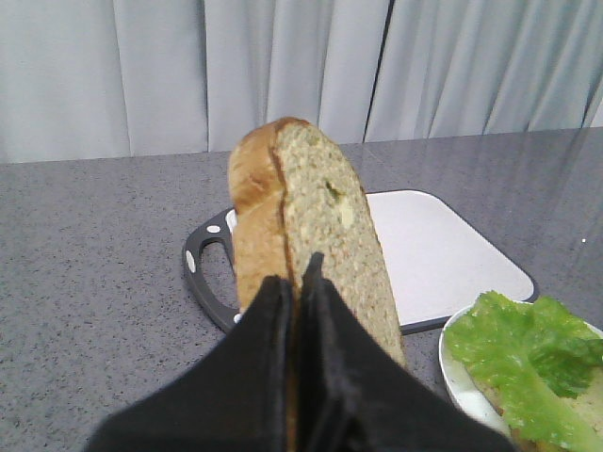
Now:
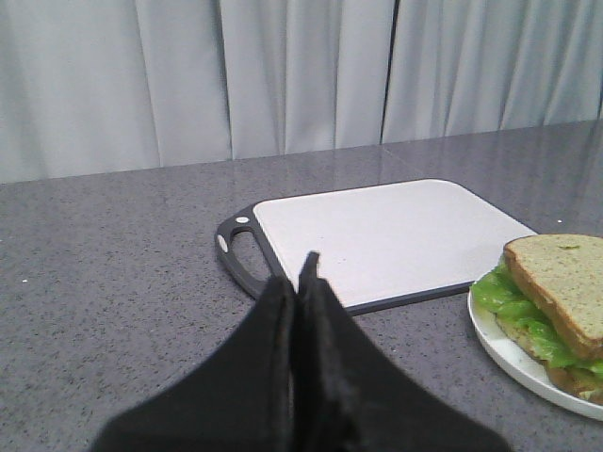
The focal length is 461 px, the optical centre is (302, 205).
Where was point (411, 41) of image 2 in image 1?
[403, 39]
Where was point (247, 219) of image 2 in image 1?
[218, 229]
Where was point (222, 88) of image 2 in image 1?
[201, 77]
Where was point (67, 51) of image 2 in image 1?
[30, 28]
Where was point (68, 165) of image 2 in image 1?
[29, 149]
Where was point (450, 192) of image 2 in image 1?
[430, 207]
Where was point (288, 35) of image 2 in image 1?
[274, 25]
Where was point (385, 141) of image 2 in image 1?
[368, 140]
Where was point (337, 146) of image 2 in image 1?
hidden
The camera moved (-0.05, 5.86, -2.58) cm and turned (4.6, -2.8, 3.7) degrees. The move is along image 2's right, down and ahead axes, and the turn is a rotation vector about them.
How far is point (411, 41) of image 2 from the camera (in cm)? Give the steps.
In image 1: (403, 39)
Lens distortion: small
Without the rotation = (403, 39) rotated by (-4.6, 2.8, -3.7) degrees = (414, 71)
Disparity in y = 71 - 41 = 30 px
Pixels from centre = 71 - 205 = -134 px
Depth = (focal length · move down - pixels from centre · move ahead) / disparity = (461 · 5.86 - (-134) · (-2.58)) / 30 = (2701.46 - 345.72) / 30 = 2355.74 / 30 = 78.5 cm
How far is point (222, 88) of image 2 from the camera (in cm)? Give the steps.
In image 1: (201, 77)
Lens distortion: small
Without the rotation = (201, 77) rotated by (-4.6, 2.8, -3.7) degrees = (219, 123)
Disparity in y = 123 - 88 = 35 px
Pixels from centre = 123 - 205 = -82 px
Depth = (focal length · move down - pixels from centre · move ahead) / disparity = (461 · 5.86 - (-82) · (-2.58)) / 35 = (2701.46 - 211.56) / 35 = 2489.9 / 35 = 71.1 cm
